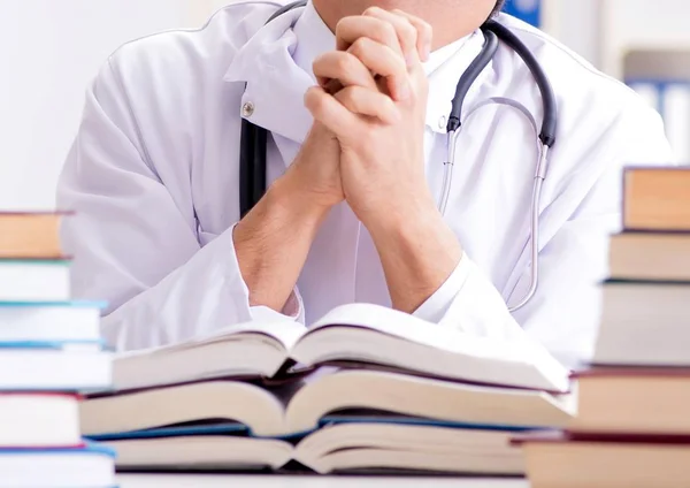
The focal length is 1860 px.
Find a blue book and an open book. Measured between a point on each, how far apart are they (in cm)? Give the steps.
Blue book: at (327, 447), depth: about 155.8 cm
Open book: at (332, 398), depth: about 155.7 cm
Difference across the image: about 4.1 cm
Depth difference = 155.8 - 155.7 = 0.1 cm
Distance = sqrt(difference across the image^2 + depth difference^2) = sqrt(4.1^2 + 0.1^2) = 4.1 cm
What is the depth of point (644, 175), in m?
1.302
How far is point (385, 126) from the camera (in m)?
2.183
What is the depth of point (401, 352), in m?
1.556
